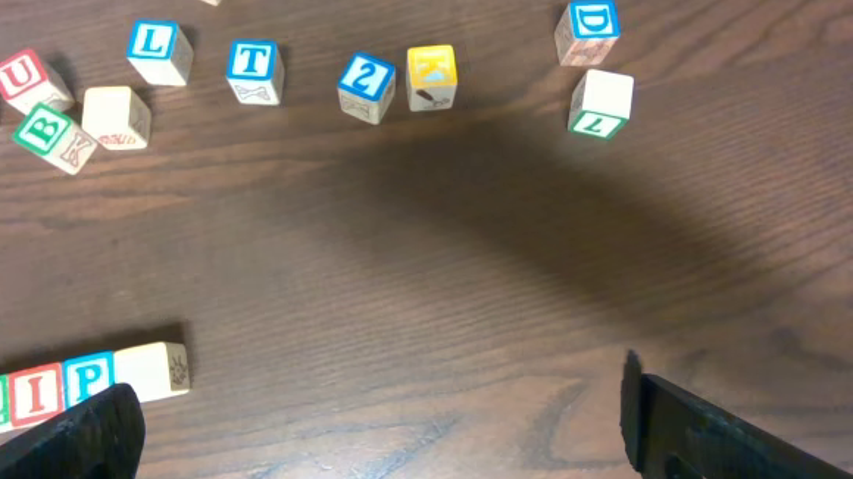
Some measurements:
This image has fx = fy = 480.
(1) How far are you from the green-and-white cube at pixel column 50, row 135? Measure from the fingertips. Give it in centimetres. Just the number.
Solution: 31.6
